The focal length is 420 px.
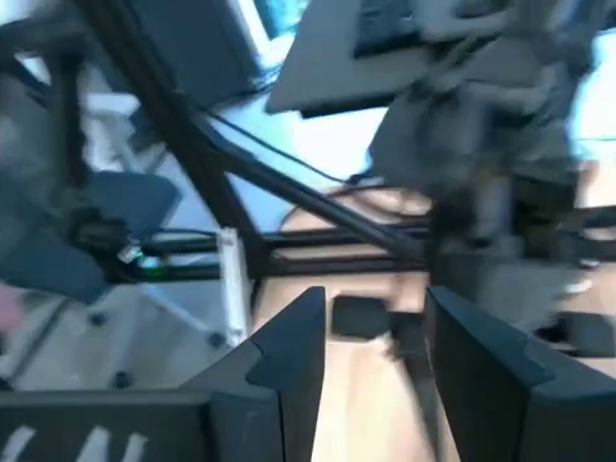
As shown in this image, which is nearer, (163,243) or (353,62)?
(163,243)

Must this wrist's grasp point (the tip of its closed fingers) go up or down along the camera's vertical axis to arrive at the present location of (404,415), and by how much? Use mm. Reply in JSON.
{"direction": "down", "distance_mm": 171}

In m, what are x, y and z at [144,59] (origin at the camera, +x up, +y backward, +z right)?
(0.152, -0.380, -0.145)

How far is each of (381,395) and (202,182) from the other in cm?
31.1

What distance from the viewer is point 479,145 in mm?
202

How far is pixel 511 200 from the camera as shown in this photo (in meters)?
0.237

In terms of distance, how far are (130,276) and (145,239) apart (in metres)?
0.063

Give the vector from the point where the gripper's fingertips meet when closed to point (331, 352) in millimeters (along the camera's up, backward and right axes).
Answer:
(-126, -388, 10)

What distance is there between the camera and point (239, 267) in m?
0.556

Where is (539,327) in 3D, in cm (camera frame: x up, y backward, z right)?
(-6.1, -25.0, 14.6)

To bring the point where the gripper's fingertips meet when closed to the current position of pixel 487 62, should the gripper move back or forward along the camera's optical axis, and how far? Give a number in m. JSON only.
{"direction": "forward", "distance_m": 0.097}

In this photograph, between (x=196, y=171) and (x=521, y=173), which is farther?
(x=196, y=171)

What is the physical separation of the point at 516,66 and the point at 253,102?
298.1cm

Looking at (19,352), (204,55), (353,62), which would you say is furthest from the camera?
(204,55)

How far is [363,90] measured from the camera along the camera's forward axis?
780mm

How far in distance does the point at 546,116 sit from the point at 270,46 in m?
3.317

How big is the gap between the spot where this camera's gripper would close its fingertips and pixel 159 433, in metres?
0.078

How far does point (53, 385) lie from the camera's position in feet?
5.643

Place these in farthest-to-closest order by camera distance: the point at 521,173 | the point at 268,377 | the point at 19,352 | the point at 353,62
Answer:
the point at 19,352 → the point at 353,62 → the point at 521,173 → the point at 268,377

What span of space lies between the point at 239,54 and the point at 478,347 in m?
3.030

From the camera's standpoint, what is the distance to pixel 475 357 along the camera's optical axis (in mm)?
72

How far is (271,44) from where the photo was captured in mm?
3234

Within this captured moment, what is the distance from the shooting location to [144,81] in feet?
1.295

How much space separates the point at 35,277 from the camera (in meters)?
1.300

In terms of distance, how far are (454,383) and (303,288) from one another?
0.499 m

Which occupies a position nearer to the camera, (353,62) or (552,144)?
(552,144)

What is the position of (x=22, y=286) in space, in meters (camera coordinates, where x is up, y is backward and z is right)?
(-0.169, -1.318, -0.861)
